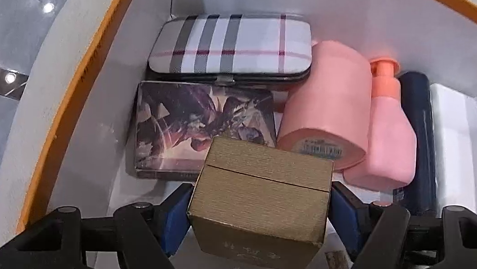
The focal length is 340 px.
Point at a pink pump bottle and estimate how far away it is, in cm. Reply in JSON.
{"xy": [389, 135], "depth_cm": 20.3}
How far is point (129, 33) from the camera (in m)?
0.14
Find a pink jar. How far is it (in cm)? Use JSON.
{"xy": [328, 106], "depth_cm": 18.5}
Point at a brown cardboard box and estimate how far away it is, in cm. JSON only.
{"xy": [260, 208], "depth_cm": 12.4}
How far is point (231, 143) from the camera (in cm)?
14.2
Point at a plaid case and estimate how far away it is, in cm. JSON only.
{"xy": [231, 49], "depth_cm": 19.2}
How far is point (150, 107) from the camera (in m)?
0.18
